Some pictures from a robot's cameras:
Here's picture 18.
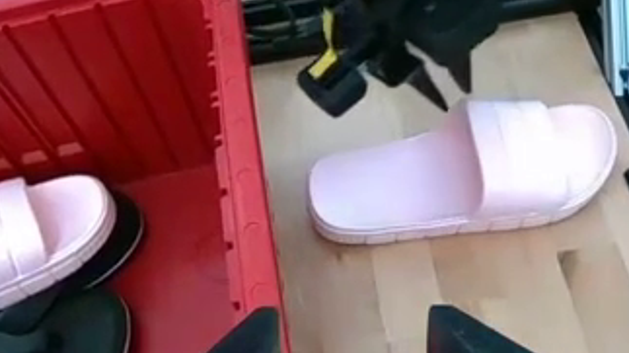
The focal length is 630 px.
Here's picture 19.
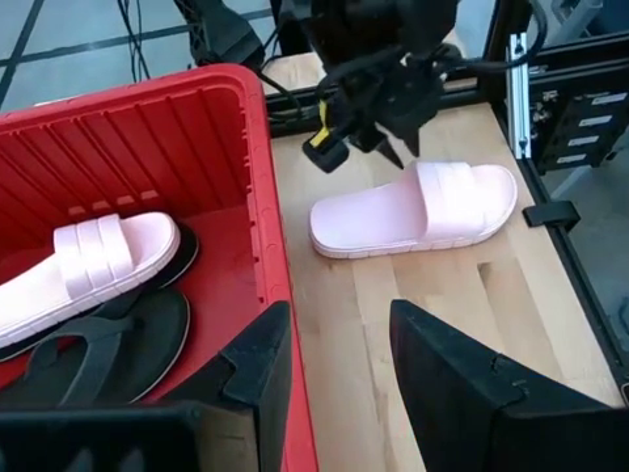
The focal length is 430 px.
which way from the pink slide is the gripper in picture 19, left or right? left
